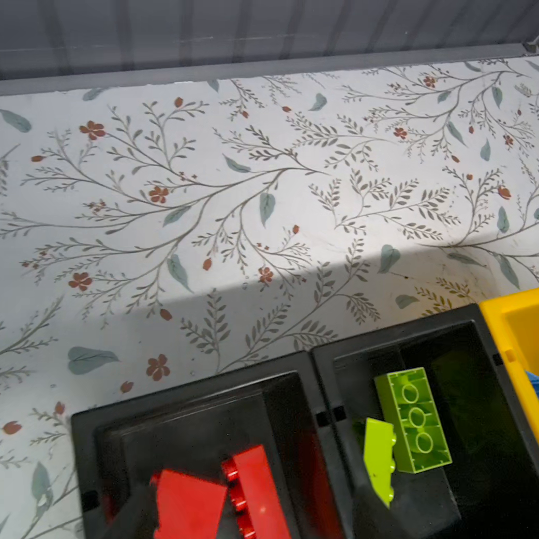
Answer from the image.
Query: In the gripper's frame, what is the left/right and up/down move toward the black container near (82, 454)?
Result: 0.073m to the left, 0.033m down.
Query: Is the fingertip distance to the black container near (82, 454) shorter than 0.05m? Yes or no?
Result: No.
